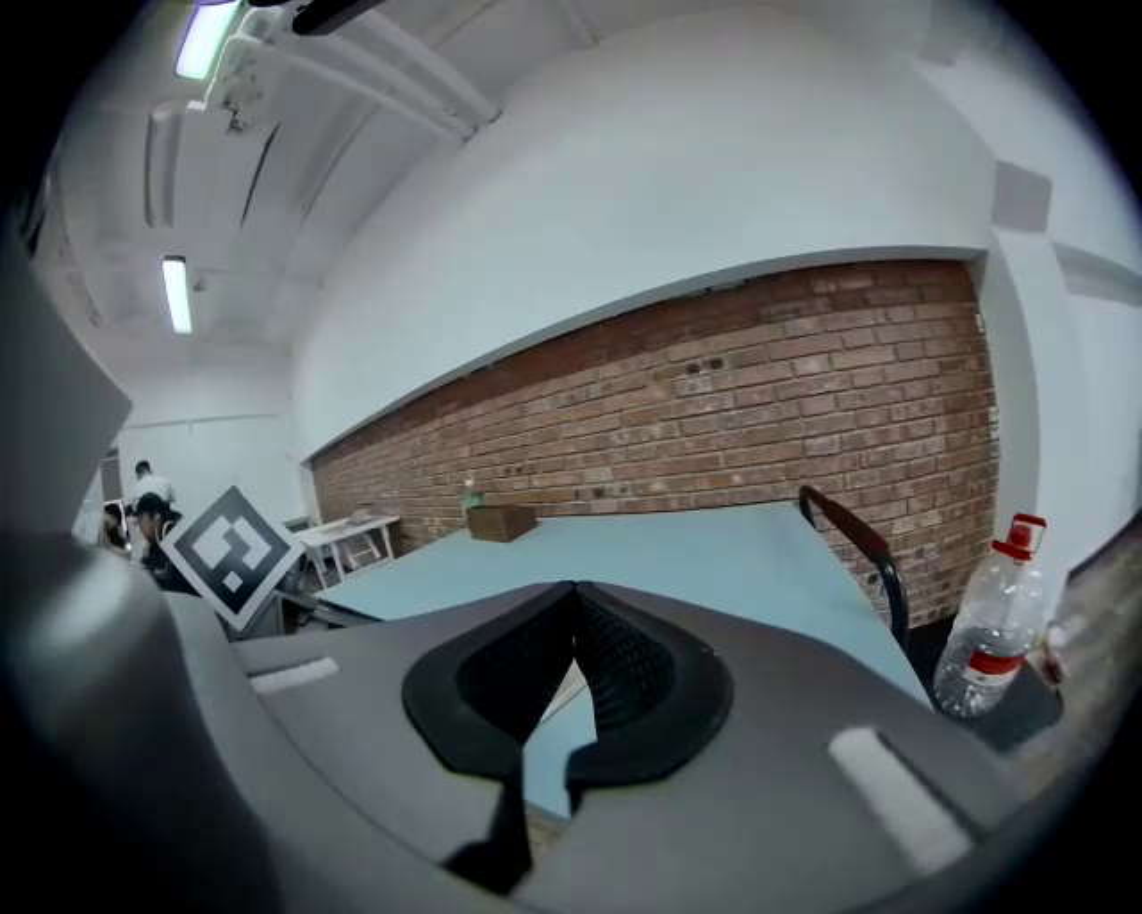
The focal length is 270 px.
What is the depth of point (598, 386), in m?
0.89
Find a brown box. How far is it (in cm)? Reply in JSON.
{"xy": [489, 522], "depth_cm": 83.1}
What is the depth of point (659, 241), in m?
0.62
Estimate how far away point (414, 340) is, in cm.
110.1
